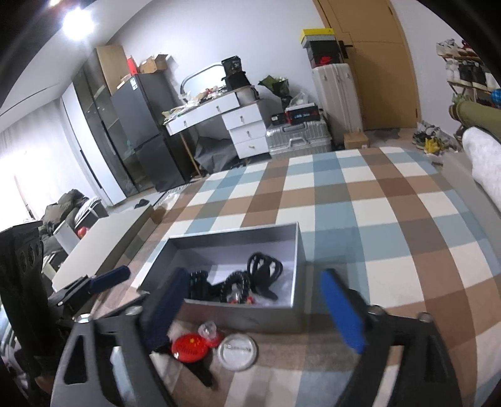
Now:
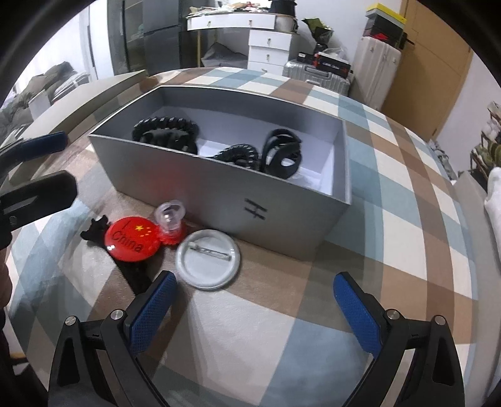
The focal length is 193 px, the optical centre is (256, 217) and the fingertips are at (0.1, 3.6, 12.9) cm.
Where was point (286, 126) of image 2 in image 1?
[262, 242]
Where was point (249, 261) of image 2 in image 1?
[263, 345]
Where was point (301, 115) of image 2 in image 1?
[269, 233]
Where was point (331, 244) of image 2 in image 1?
[320, 314]
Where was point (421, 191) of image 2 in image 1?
[406, 214]
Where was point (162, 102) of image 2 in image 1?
[175, 247]
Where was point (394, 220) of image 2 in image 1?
[378, 265]
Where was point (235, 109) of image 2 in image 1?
[225, 242]
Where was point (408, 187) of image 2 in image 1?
[391, 220]
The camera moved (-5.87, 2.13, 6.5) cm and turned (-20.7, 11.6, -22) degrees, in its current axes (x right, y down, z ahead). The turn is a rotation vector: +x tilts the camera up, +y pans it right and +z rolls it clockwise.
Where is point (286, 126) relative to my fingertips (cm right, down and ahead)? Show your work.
Same point in image 1: (262, 242)
Lens distortion: small
With the camera's turn undone = (262, 242) rotated by (20.7, -11.6, 22) degrees = (226, 165)
Disparity in x = 226 - 286 = -60 px
Pixels from centre = 226 - 256 = -30 px
Depth = (focal length * move right - pixels from centre * move ahead) / disparity = (193 * (-5.87) - (-30) * 6.5) / (-60) = (-1132.91 - (-195)) / (-60) = -937.91 / (-60) = 15.6 cm
Right of the camera: about 2.6 cm
Down from the camera: about -8.1 cm
From the fingertips = (right, down, depth) - fingertips = (2.6, -8.1, 15.6) - (0.1, 3.6, 12.9) = (2.5, -11.7, 2.7) cm
Between the fingers? no
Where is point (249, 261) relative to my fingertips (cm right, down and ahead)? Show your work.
Same point in image 1: (263, 345)
Lens distortion: too large to triangulate
Depth by eye: about 12.8 cm
Right of the camera = (x - centre x) * depth / focal length = (249 - 256) * 12.8 / 193 = -0.5 cm
Down from the camera = (y - centre y) * depth / focal length = (261 - 217) * 12.8 / 193 = 2.9 cm
From the fingertips = (right, down, depth) - fingertips = (-0.5, 2.9, 12.8) - (0.1, 3.6, 12.9) = (-0.6, -0.7, -0.1) cm
Between the fingers? yes
